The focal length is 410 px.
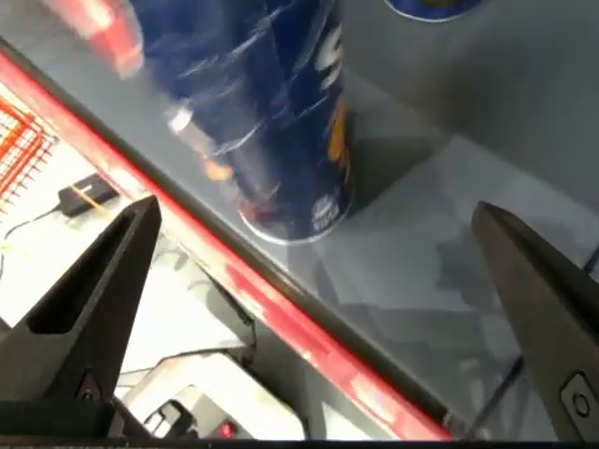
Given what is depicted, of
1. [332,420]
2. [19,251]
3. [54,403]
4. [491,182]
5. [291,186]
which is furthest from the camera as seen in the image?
[19,251]

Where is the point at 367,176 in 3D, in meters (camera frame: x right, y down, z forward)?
(0.040, -0.029, 0.244)

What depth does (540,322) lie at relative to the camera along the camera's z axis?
3.57 inches

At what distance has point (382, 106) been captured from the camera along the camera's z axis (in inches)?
10.11

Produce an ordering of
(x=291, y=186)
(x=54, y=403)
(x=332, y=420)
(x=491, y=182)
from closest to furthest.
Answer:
(x=54, y=403)
(x=291, y=186)
(x=491, y=182)
(x=332, y=420)

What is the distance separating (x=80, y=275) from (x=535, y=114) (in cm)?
25.3

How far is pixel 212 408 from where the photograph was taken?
92.6 cm

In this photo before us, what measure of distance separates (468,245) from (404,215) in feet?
0.121

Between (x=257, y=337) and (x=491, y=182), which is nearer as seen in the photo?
(x=491, y=182)

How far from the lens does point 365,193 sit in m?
0.241

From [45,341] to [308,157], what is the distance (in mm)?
114

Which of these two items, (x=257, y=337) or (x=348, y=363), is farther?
(x=257, y=337)

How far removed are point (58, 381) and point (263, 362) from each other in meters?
1.010

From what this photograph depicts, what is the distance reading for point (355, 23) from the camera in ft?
0.910

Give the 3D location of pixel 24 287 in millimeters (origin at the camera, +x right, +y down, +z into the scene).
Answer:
(-919, 210, 1361)

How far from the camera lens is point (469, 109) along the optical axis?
0.249 m

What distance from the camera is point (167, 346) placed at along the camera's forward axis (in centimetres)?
119.3

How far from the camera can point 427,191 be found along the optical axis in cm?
23.7

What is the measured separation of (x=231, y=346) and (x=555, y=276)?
1138mm

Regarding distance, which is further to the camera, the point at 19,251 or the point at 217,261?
the point at 19,251

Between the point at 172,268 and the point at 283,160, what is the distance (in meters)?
1.165

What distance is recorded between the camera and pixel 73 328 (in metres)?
0.076

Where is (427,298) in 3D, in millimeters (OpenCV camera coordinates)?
(67, 39, 218)
